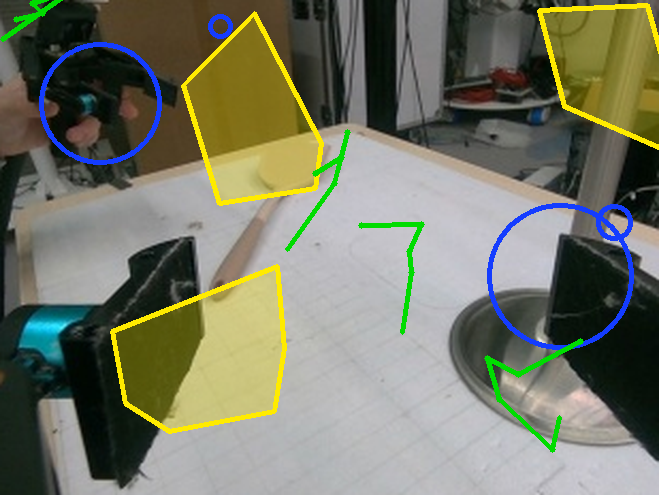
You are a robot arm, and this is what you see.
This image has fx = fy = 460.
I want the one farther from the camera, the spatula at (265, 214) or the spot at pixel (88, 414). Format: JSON {"value": "spatula at (265, 214)"}
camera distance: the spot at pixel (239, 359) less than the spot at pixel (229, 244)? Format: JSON {"value": true}
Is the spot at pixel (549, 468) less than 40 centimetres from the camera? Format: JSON {"value": true}
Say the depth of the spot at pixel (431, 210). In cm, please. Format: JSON {"value_cm": 52.8}
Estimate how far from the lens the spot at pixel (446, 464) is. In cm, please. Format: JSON {"value_cm": 25.4}
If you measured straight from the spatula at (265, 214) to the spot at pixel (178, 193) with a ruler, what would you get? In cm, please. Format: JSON {"value_cm": 17.2}
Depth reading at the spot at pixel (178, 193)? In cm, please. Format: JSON {"value_cm": 63.6}
